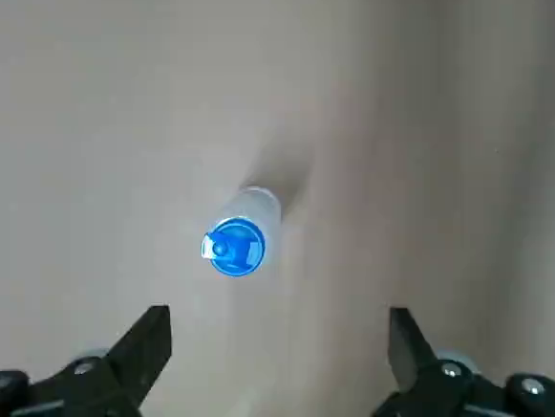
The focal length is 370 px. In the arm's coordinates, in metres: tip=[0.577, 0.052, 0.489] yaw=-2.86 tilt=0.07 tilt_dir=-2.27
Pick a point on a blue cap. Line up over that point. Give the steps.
Blue cap: pixel (235, 245)
Spot straight below the gripper: (285, 197)
Offset right in the picture ≈ -0.054 m
Offset up in the picture ≈ -0.029 m
Picture right, in the arm's axes = (cos(yaw), sin(yaw)) = (cos(-2.86), sin(-2.86)) = (-0.961, -0.278)
Picture up, in the arm's axes = (-sin(yaw), cos(yaw)) = (0.278, -0.961)
Move = offset right · picture right + offset up · picture up = -0.054 · (-0.961, -0.278) + (-0.029) · (0.278, -0.961) = (0.044, 0.043) m
Goal = tip + move = (0.577, 0.052) + (0.044, 0.043) = (0.621, 0.095) m
Distance to move = √(0.044² + 0.043²) = 0.062 m
Lined up to begin with (within 0.02 m)? 0.062 ≥ 0.02, so no
